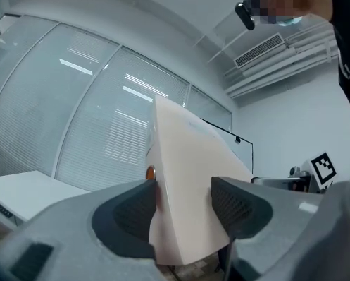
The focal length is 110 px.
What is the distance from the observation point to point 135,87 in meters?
1.059

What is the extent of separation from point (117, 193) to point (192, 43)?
97.99 inches

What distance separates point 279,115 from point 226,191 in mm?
2145

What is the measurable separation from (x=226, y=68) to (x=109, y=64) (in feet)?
7.843

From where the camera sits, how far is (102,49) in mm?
850

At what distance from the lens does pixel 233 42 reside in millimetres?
1329

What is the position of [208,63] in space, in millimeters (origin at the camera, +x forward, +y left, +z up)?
(1727, -644, 1522)

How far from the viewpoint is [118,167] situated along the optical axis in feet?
3.035

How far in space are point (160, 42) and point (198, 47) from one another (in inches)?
35.61

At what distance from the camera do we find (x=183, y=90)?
138.6 cm

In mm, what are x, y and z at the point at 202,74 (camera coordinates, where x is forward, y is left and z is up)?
(1602, -470, 1153)

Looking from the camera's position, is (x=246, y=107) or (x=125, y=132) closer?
(x=125, y=132)

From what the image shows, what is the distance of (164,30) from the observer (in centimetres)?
127.7

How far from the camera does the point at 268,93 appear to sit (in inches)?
58.81

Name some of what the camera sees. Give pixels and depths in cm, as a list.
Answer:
- board [185,182]: 9.9 cm

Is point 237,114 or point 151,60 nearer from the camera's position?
point 151,60

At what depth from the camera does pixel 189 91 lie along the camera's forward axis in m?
1.411

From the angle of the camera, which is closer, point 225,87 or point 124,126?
point 124,126
